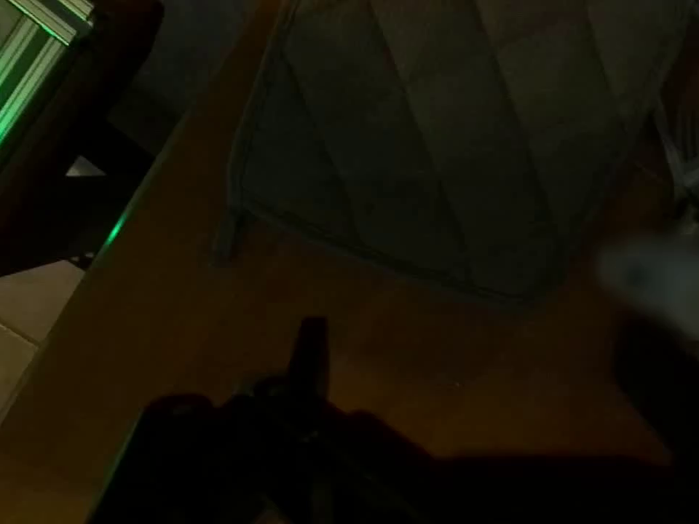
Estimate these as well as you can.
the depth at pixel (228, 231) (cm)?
roughly 32 centimeters
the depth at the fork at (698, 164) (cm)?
roughly 30 centimeters
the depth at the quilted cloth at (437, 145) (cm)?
roughly 31 centimeters
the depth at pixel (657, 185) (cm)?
roughly 31 centimeters
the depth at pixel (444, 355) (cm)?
roughly 33 centimeters
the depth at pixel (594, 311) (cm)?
roughly 32 centimeters
